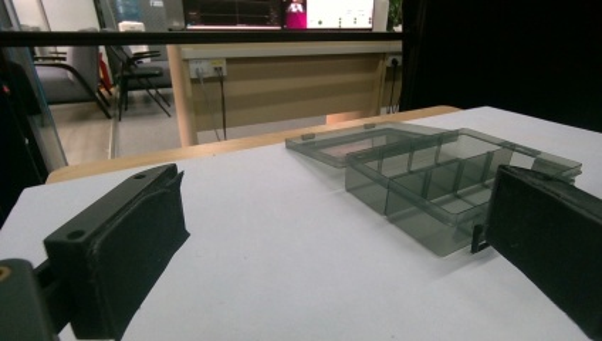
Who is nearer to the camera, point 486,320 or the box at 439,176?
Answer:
Point 486,320
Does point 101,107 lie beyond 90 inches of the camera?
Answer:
Yes
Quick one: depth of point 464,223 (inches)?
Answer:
About 9.0 inches
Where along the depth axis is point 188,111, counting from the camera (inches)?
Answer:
About 59.7 inches
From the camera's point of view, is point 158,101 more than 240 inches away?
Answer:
No
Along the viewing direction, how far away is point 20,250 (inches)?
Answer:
About 9.6 inches
